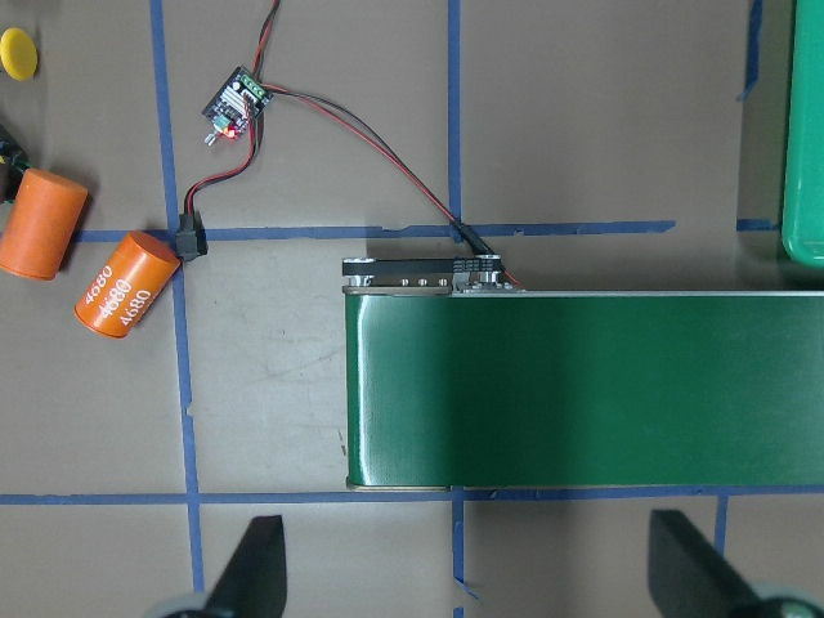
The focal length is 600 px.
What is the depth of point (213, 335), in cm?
51.9
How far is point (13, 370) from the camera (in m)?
0.525
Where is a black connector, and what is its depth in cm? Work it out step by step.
Location: (189, 237)
Edges: (186, 212), (193, 259)
Apparent span = √((193 - 186)² + (259 - 212)²) = 48 px
Actual span ≈ 4.0 cm
Depth = focal length · actual span / apparent span = 600 · 4.0 / 48 = 50.0 cm
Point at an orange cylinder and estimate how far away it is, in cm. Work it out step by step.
Location: (142, 264)
Edges: (94, 330), (159, 241)
Apparent span = √((159 - 94)² + (330 - 241)²) = 110 px
Actual span ≈ 8.8 cm
Depth = focal length · actual span / apparent span = 600 · 8.8 / 110 = 48.0 cm
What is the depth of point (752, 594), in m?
0.112
